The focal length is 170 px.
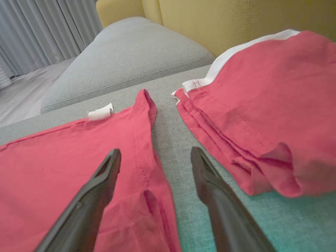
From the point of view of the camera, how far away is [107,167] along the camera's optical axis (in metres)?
0.086

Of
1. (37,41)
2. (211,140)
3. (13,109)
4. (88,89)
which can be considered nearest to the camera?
(211,140)

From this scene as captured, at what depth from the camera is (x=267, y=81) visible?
5.53 inches

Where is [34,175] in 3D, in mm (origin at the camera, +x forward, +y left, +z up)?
(147, 124, -45)

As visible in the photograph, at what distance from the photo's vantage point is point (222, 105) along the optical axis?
0.492ft

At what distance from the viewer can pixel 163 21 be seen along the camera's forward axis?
129.4 cm

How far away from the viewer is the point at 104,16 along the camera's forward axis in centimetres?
228.0

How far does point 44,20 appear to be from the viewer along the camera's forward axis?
9.021 ft

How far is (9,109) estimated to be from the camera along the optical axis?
1568 millimetres

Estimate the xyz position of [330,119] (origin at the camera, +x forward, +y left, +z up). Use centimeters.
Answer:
(10.4, -9.3, 0.4)

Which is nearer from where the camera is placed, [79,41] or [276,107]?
[276,107]

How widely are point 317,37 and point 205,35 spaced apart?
1.543 feet

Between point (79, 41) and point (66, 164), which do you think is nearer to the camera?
point (66, 164)

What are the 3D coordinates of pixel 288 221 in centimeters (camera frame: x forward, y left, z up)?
(9.3, -6.5, -5.1)

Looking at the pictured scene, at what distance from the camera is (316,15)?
1.371 ft

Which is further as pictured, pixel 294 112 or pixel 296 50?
pixel 296 50

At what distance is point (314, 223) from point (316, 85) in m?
0.091

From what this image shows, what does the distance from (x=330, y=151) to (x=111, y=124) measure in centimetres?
17.1

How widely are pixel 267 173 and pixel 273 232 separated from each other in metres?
0.032

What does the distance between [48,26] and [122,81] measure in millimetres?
3354

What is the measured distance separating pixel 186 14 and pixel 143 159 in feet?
2.560

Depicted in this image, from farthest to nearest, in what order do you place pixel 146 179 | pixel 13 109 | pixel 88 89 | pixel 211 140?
pixel 13 109 > pixel 88 89 > pixel 211 140 > pixel 146 179

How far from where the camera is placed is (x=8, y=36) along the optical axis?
2.712 m
